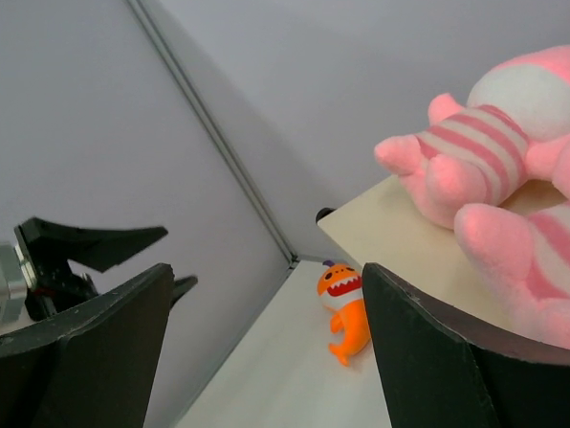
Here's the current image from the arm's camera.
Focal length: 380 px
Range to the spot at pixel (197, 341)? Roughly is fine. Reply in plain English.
948 mm, roughly.
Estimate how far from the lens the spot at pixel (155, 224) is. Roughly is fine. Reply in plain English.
868 mm, roughly.
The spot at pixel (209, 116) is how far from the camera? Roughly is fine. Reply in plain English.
That's 946 mm.
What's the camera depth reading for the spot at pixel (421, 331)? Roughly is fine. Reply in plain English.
The camera is 92 mm from the spot at pixel (421, 331).
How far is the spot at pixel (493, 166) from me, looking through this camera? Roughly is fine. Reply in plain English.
The spot at pixel (493, 166) sits about 258 mm away.
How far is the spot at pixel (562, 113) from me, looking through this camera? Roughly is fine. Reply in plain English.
255 mm or so.
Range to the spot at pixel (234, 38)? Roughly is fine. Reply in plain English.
Looks like 743 mm.
